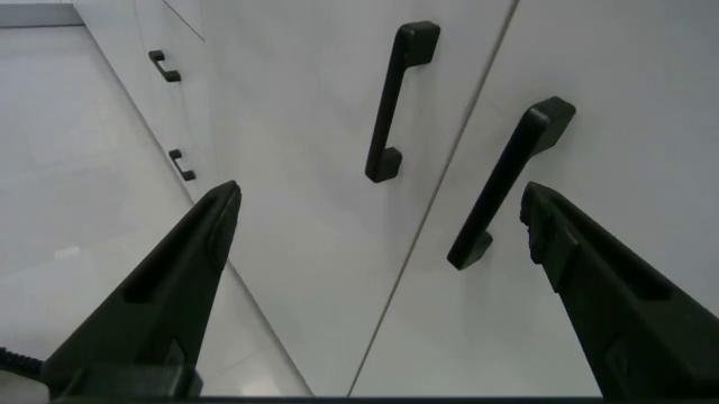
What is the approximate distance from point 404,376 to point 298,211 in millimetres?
192

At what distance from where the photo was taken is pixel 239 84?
42.0cm

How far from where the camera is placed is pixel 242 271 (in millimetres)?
696

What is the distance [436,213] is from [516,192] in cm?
5.7

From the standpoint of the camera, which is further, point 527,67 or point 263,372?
point 263,372

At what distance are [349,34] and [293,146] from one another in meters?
0.144

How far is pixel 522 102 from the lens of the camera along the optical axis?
0.511ft

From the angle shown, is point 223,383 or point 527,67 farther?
point 223,383

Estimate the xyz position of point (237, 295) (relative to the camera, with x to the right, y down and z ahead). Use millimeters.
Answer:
(-257, 201, 797)

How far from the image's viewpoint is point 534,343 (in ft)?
0.623

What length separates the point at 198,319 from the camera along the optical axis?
8.9cm

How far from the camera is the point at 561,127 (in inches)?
5.56

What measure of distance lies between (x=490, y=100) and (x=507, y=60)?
0.019 metres

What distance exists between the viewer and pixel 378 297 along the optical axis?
31.4 cm

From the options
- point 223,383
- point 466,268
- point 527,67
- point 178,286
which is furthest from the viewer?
point 223,383

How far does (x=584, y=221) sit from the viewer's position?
0.313 feet

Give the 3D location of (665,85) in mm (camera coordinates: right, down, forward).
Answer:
(98, -37, 115)

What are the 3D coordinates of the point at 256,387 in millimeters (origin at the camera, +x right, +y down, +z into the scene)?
(-183, 340, 674)

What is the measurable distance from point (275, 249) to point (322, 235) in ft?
0.507

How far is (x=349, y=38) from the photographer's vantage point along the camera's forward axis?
0.777ft

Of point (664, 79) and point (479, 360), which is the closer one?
point (664, 79)

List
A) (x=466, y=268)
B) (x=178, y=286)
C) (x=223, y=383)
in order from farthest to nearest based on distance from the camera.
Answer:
(x=223, y=383), (x=466, y=268), (x=178, y=286)

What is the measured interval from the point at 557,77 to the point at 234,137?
43.0 cm
